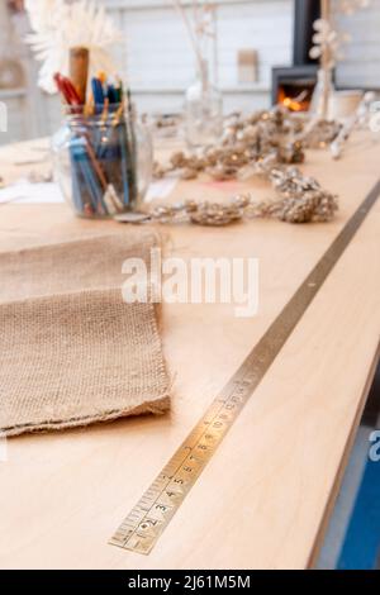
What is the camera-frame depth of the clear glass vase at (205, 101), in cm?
181.1
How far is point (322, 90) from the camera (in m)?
2.084
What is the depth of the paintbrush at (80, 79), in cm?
106.4
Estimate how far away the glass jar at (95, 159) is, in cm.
107.7
